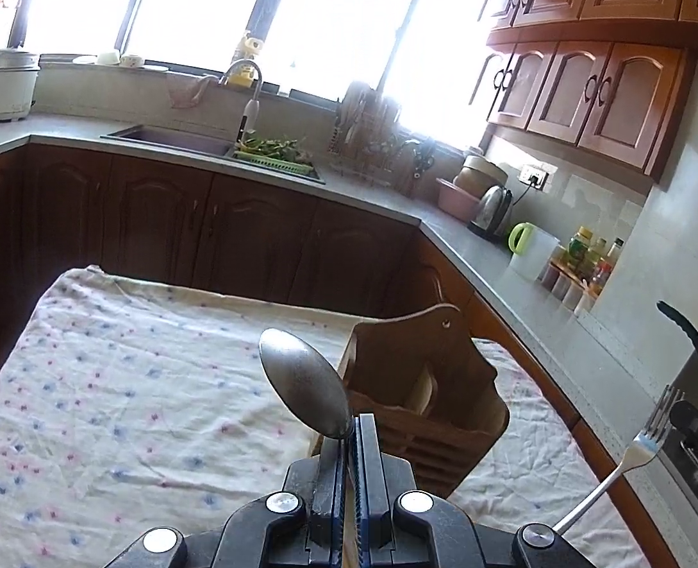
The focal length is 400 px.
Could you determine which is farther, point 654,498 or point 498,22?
point 498,22

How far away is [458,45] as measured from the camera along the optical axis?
1757 millimetres

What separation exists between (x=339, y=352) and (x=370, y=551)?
1.576 feet

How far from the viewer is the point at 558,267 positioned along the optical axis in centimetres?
112.7

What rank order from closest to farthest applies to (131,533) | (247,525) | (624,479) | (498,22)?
(247,525) < (131,533) < (624,479) < (498,22)

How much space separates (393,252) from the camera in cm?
139.9

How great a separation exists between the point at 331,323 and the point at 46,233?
1199 mm

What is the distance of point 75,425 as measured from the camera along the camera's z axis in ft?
0.921

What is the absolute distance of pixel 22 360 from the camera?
31.1cm

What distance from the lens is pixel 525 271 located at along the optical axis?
1.175 m

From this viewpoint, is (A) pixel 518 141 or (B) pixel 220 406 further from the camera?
(A) pixel 518 141

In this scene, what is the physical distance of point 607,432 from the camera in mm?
504

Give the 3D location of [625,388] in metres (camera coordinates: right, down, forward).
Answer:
(0.598, 0.208, 0.679)

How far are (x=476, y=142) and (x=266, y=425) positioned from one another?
2019 millimetres

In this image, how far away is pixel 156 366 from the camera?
39.3cm

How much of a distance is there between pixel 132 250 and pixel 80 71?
1.019m

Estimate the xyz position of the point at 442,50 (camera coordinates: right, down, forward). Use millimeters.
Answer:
(480, -1223, 1762)

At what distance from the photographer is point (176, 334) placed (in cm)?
45.1

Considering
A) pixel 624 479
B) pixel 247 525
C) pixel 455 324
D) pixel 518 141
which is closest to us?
pixel 247 525

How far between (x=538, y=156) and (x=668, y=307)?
122.3 cm

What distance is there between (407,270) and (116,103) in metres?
1.463

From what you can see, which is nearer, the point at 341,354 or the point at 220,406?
the point at 220,406

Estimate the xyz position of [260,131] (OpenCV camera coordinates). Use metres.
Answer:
(-0.378, -0.668, 1.602)
